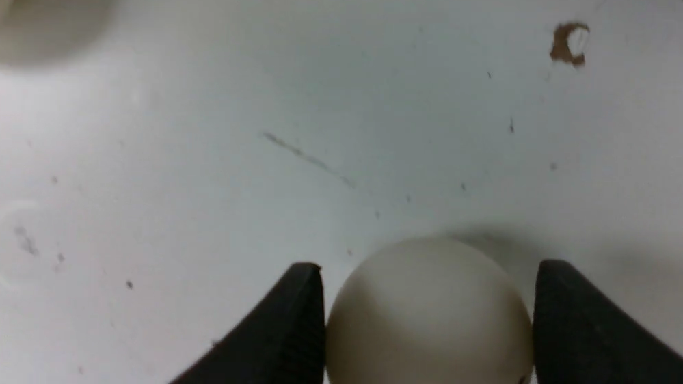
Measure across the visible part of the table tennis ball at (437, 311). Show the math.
True size: about 3.6 cm
Edge pixels: (331, 311), (526, 311)
Size in pixels = 526 - 331 = 195 px
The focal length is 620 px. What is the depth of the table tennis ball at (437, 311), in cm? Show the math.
Distance = focal length * true size / size in pixels = 620 * 3.6 / 195 = 11.4 cm
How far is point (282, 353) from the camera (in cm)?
8.6
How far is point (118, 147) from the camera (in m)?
0.13
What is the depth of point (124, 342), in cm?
13.9
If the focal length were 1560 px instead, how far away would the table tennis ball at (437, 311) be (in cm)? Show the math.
Distance = focal length * true size / size in pixels = 1560 * 3.6 / 195 = 28.8 cm
